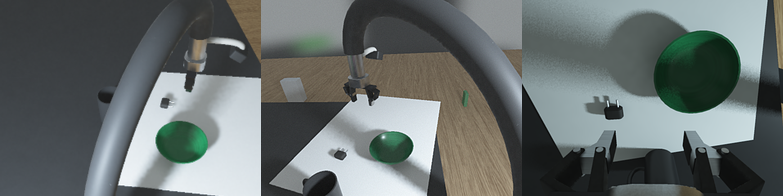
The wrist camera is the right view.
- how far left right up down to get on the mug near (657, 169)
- right 0.021 m and down 0.182 m
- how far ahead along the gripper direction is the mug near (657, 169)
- 0.129 m
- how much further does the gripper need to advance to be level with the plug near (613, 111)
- 0.160 m
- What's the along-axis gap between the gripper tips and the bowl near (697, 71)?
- 0.177 m
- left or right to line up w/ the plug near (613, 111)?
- left
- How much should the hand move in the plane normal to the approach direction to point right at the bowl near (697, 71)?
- right 0.090 m and up 0.006 m
